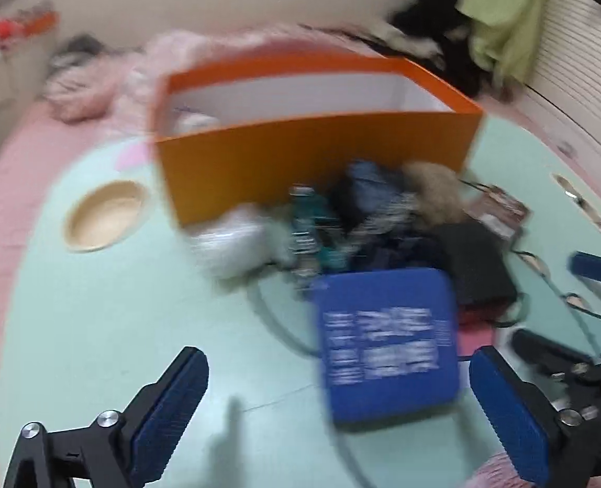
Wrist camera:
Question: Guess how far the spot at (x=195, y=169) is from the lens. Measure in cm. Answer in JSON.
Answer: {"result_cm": 18.0}

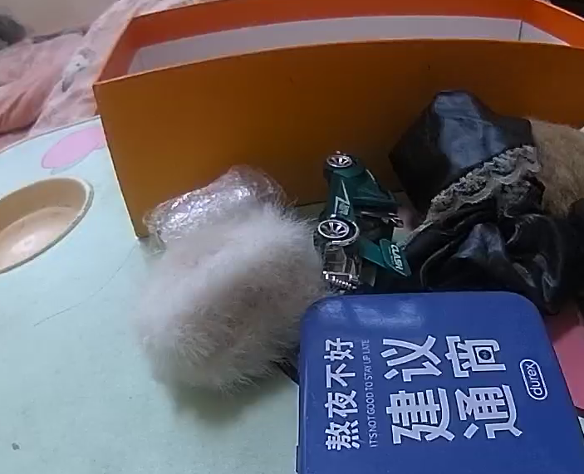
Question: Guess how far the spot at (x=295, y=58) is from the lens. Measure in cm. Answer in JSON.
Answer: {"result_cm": 18.0}

